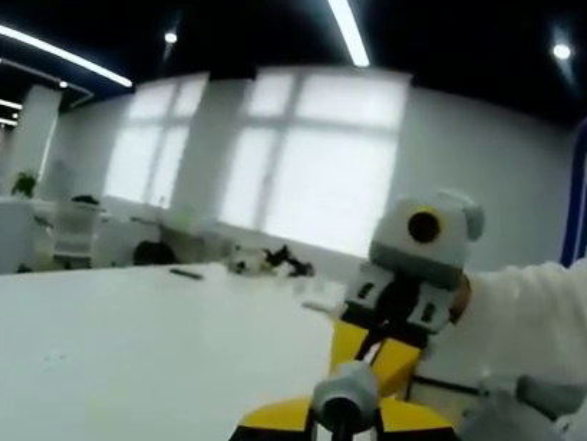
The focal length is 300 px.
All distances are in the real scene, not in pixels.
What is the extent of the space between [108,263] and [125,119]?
90.15 inches

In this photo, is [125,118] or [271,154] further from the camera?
[125,118]

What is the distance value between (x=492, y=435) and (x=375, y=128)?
2.59 metres

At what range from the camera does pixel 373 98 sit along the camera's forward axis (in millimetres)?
2541

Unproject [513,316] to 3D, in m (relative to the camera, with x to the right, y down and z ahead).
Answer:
(0.229, 0.096, 0.246)

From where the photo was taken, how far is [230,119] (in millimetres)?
3073

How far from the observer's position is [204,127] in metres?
3.19

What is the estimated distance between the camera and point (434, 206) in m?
0.20

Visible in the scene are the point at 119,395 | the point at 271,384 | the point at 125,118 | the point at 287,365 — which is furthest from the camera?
the point at 125,118

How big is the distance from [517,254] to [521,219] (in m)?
0.30

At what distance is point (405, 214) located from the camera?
8.42 inches

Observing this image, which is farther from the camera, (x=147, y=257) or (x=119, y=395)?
(x=147, y=257)

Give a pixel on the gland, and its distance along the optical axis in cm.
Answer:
(345, 394), 8.5 cm

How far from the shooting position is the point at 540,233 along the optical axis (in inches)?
74.43

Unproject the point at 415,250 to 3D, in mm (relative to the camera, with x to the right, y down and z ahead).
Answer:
(90, 21, 211)

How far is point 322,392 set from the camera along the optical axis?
0.292ft

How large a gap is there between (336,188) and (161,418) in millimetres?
2360

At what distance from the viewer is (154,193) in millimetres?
3381
